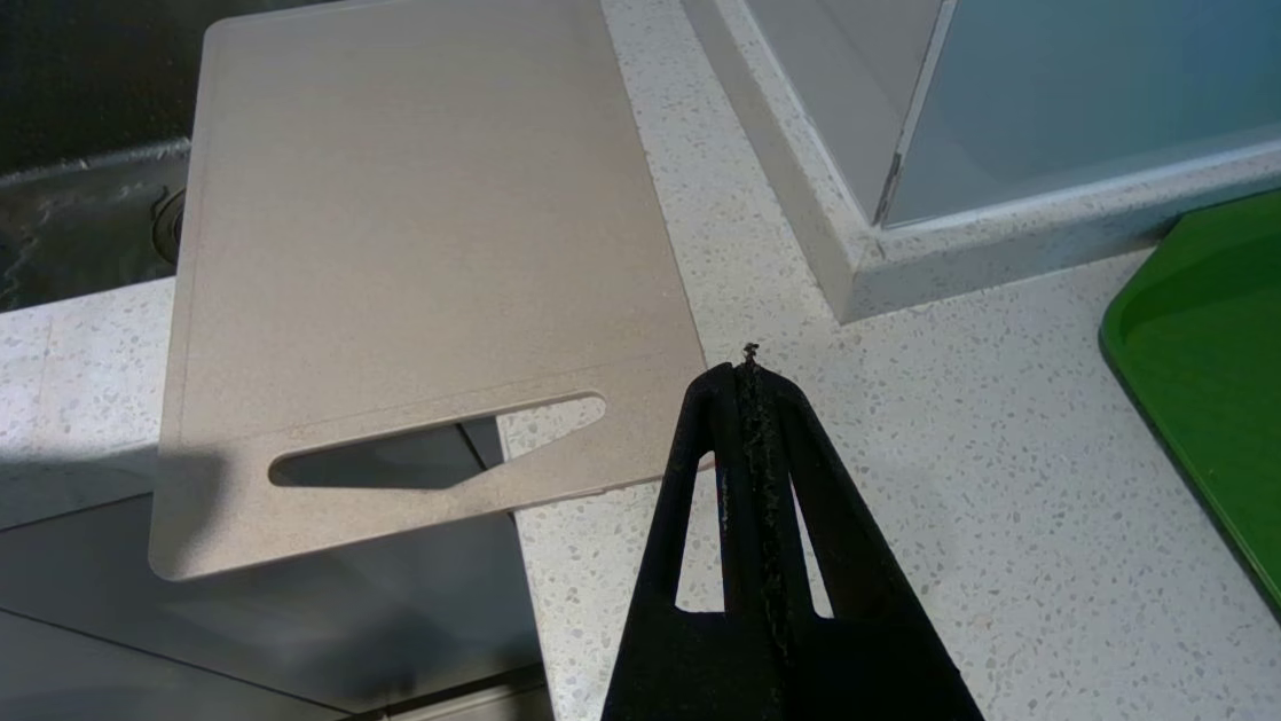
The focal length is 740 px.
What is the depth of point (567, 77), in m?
0.426
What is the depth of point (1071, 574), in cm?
28.0
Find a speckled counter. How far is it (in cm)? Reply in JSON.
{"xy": [967, 480], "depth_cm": 30.2}
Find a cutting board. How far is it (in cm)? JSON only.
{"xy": [417, 263], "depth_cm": 36.4}
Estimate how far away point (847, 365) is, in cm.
33.2
